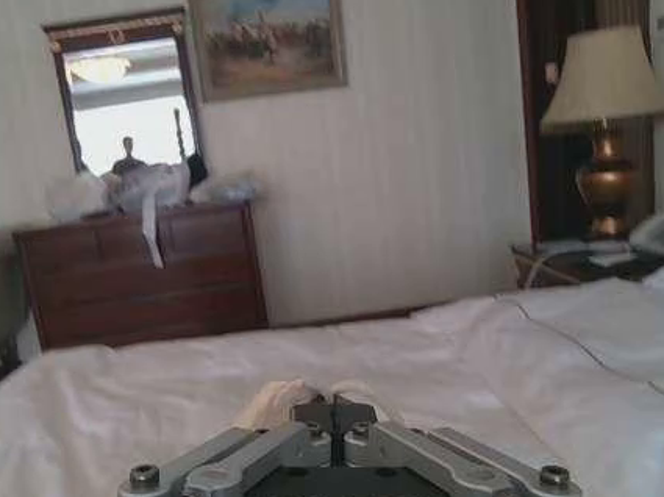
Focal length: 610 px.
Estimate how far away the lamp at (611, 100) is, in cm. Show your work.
Physical span ≈ 57.2 cm
Endpoints: (581, 191), (636, 26)
Span in the image = √((636 - 581)² + (191 - 26)²) = 174 px
Depth = focal length × physical span / span in the image = 610 × 57.2 / 174 = 200.5 cm
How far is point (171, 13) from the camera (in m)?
3.24
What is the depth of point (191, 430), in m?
1.07
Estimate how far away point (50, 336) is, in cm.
308.7
